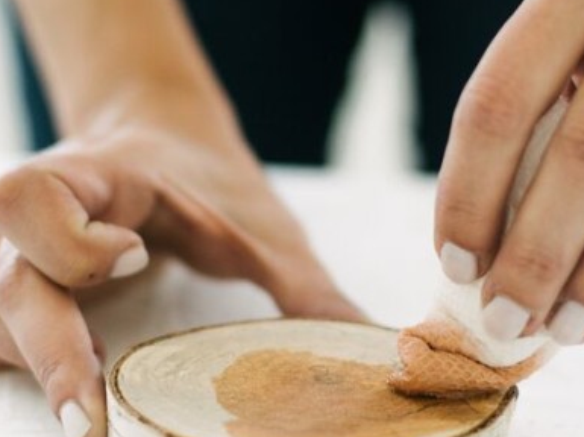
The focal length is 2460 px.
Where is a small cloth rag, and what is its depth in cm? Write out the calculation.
Location: (461, 323)
Edge pixels: (443, 395), (565, 100)
Apparent size = √((565 − 443)² + (395 − 100)²) = 319 px
Actual size ≈ 7.9 cm
Distance = focal length × actual size ÷ apparent size = 2460 × 7.9 ÷ 319 = 60.9 cm
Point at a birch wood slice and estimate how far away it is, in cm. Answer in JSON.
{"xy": [296, 436], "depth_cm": 58.8}
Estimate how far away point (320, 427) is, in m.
0.594
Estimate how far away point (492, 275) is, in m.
0.600
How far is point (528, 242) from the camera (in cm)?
59.1
